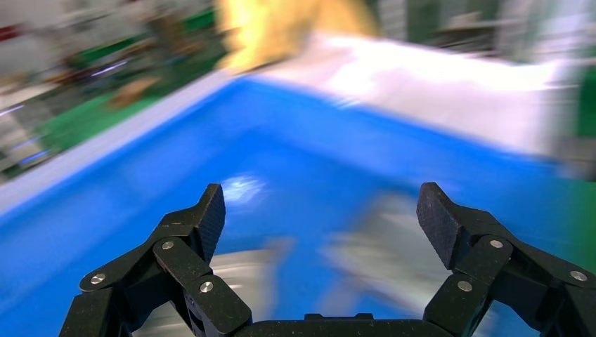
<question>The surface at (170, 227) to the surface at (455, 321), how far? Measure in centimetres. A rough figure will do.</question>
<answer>10 centimetres</answer>
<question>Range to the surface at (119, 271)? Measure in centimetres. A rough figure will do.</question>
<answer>9 centimetres</answer>
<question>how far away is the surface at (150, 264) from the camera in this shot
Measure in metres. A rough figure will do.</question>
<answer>0.10 metres</answer>
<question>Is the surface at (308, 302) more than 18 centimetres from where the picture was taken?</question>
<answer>Yes</answer>
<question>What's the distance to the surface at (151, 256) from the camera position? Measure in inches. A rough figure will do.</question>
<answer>4 inches</answer>
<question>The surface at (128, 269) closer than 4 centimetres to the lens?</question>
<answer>No</answer>
